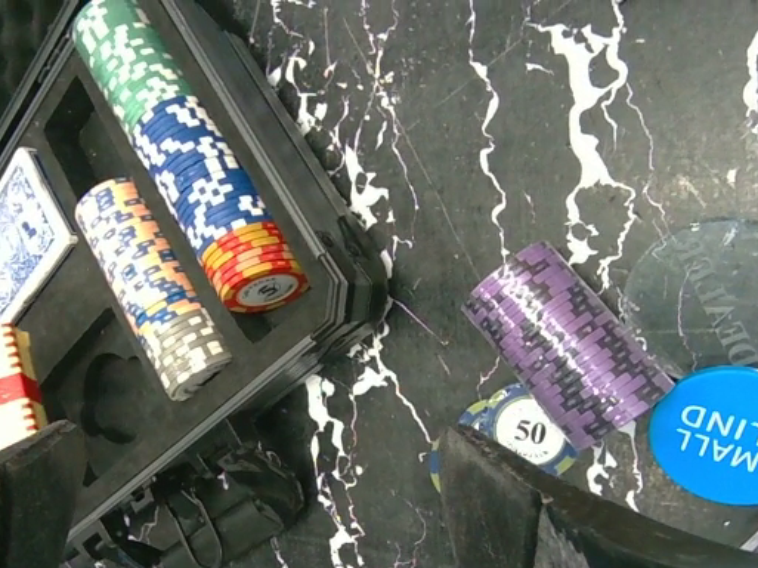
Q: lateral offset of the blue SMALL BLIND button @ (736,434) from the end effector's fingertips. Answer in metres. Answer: 0.158 m right.
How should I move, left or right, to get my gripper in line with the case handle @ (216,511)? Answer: Left.
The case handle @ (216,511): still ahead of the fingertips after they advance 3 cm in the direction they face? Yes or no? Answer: Yes.
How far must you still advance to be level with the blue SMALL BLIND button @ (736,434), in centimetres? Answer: 3.4 cm.
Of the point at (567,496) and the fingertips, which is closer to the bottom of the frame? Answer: The point at (567,496).
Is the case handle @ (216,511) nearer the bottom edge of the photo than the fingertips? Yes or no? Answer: Yes.
